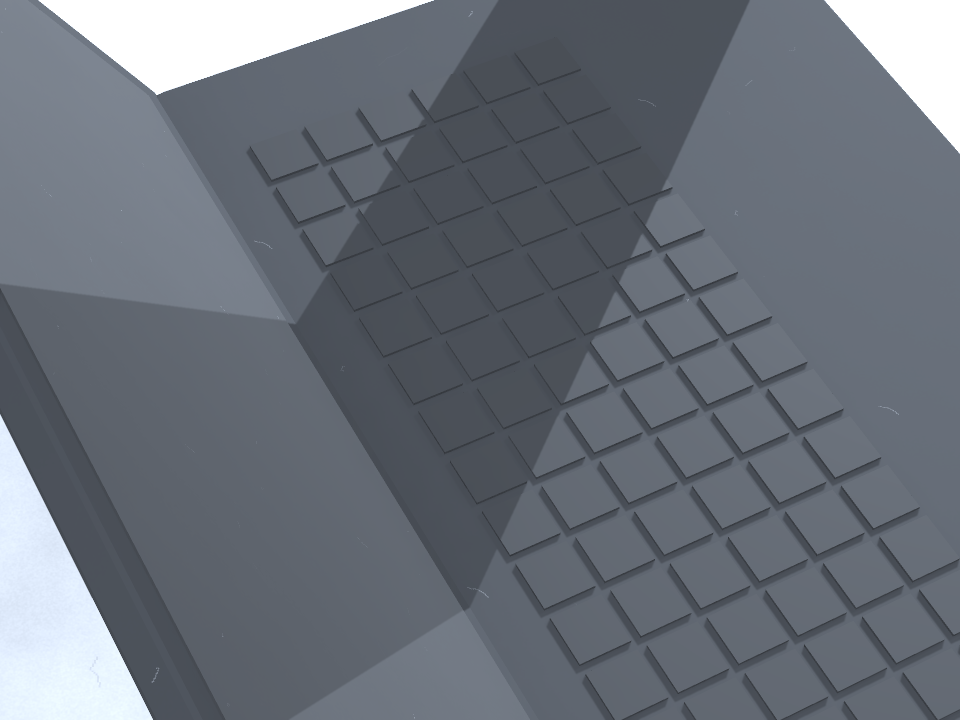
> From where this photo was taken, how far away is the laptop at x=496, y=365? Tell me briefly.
The depth of the laptop at x=496, y=365 is 63.1 centimeters.
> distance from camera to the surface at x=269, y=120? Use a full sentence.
Seen from the camera, the surface at x=269, y=120 lies at a depth of 68.6 centimeters.
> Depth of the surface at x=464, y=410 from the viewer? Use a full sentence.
The camera sees the surface at x=464, y=410 at a depth of 62.1 centimeters.
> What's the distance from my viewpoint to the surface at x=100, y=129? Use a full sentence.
From the lens, the surface at x=100, y=129 is about 59.2 centimeters away.
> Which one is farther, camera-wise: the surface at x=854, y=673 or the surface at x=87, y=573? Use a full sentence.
Of the surface at x=854, y=673 and the surface at x=87, y=573, the one with the larger depth is the surface at x=854, y=673.
